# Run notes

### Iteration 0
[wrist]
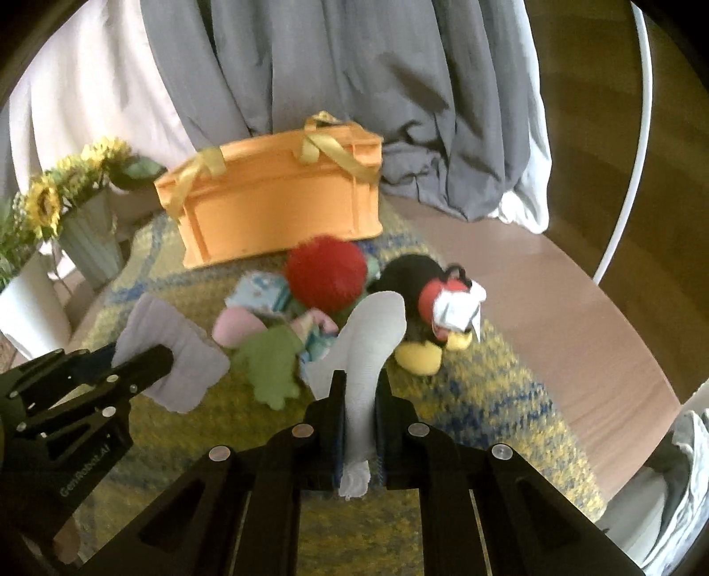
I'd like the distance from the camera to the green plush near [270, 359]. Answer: 17.9 cm

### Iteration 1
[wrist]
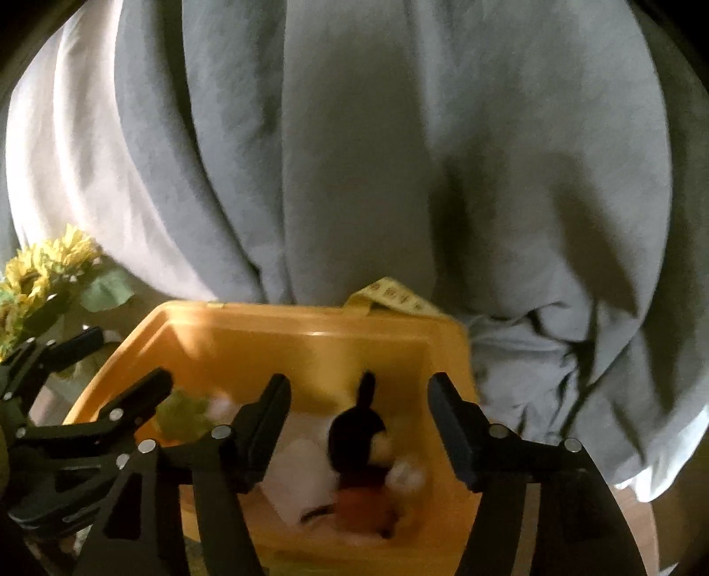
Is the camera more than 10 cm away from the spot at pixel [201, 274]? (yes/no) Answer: Yes
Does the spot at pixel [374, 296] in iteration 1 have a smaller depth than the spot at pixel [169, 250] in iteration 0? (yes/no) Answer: Yes
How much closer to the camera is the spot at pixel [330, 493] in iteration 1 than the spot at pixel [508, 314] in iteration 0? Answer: 6.5 cm
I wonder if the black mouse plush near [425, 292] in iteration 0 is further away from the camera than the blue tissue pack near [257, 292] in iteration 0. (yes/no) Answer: No
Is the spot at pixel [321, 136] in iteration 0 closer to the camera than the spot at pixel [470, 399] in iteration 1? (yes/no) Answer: No
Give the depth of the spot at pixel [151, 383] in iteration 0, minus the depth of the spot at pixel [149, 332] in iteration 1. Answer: -9.5 cm
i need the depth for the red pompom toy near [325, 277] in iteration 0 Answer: 22.9 cm
